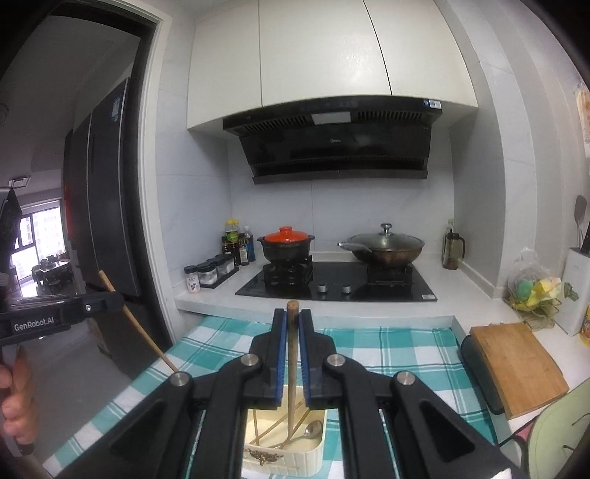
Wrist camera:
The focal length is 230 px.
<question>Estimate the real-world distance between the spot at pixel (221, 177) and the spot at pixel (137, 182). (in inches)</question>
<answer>21.7</answer>
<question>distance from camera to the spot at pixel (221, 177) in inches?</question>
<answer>45.2</answer>
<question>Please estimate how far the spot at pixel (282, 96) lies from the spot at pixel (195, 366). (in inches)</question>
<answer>36.9</answer>
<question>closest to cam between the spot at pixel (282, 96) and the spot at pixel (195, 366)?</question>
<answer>spot at pixel (195, 366)</answer>
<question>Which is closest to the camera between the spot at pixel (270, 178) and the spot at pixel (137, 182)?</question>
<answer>spot at pixel (137, 182)</answer>
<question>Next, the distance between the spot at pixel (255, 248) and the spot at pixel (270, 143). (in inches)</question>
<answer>23.7</answer>
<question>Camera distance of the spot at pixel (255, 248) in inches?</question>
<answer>51.0</answer>
